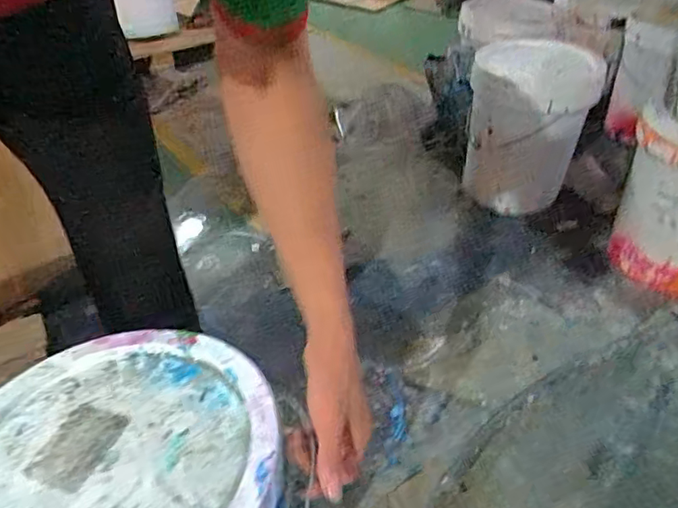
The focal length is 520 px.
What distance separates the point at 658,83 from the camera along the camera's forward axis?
1.44 meters

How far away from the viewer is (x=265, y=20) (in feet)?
1.15

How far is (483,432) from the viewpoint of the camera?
90.4 centimetres

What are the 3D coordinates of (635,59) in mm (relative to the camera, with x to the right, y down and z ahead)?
(888, -578, 1580)

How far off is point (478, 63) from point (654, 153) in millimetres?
528

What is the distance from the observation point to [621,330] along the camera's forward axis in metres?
1.08

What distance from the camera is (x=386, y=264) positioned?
4.305 ft

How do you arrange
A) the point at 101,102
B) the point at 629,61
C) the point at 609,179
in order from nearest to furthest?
1. the point at 101,102
2. the point at 609,179
3. the point at 629,61

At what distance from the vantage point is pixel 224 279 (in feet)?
4.64

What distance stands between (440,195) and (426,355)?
66.4 centimetres

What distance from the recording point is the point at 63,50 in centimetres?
54.0

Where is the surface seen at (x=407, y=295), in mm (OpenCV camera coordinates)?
(164, 100, 1235)

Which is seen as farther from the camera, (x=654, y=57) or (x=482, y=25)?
(x=482, y=25)

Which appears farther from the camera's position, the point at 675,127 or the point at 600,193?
the point at 600,193

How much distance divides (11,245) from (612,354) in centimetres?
111.2

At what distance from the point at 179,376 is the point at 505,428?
61.3cm

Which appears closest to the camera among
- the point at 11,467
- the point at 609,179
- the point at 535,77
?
the point at 11,467

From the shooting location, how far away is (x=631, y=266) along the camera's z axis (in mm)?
1209

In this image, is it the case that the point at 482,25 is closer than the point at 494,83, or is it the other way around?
the point at 494,83

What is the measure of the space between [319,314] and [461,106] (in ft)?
4.18

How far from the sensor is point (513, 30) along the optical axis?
1.55m

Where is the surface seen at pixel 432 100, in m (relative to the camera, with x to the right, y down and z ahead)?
(0.295, -0.477, 1.671)

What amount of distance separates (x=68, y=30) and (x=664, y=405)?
1.07 m
